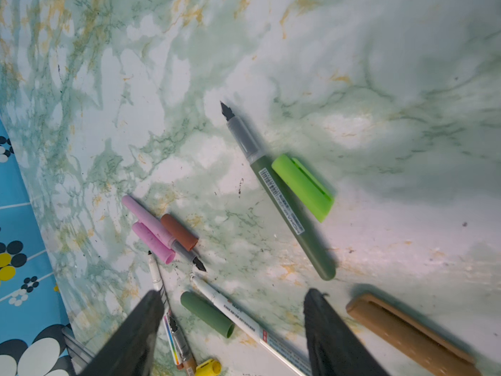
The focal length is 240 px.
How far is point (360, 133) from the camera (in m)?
0.122
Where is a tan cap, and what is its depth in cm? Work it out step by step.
Pixel: (413, 336)
Edge pixels: (407, 356), (427, 327)
Size in the image = sqrt((427 - 407)^2 + (356 - 327)^2) = 35 px
True size ≈ 1.7 cm
Depth = focal length * true size / size in the image = 240 * 1.7 / 35 = 11.7 cm
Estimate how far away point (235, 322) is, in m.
0.193
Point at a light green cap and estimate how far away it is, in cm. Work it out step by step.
Pixel: (304, 188)
Edge pixels: (295, 194), (314, 176)
Size in the image = sqrt((314 - 295)^2 + (194 - 176)^2) = 26 px
True size ≈ 1.4 cm
Depth = focal length * true size / size in the image = 240 * 1.4 / 26 = 12.9 cm
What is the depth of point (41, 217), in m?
0.483
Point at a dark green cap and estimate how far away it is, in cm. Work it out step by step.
Pixel: (206, 314)
Edge pixels: (182, 293), (233, 331)
Size in the image = sqrt((233 - 182)^2 + (331 - 293)^2) = 64 px
True size ≈ 5.8 cm
Depth = focal length * true size / size in the image = 240 * 5.8 / 64 = 21.8 cm
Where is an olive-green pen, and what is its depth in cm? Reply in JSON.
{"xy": [287, 210], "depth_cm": 14.4}
